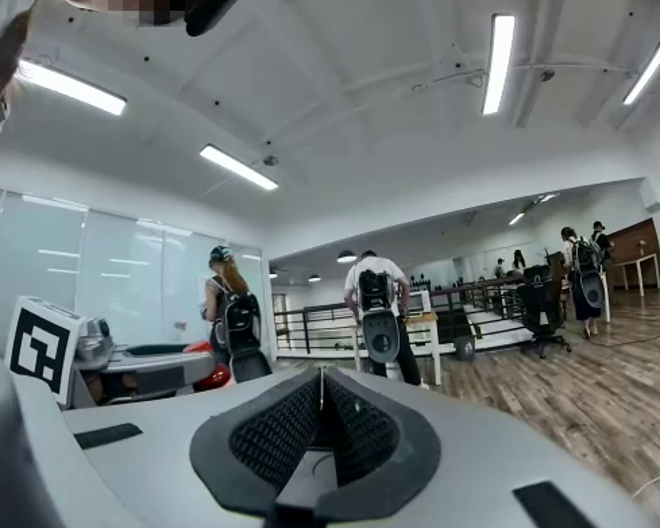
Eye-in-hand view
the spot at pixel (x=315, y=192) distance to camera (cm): 394
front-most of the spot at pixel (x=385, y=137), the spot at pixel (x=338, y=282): spot at pixel (x=385, y=137)
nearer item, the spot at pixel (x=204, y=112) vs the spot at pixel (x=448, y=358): spot at pixel (x=204, y=112)
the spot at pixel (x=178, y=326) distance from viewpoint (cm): 230
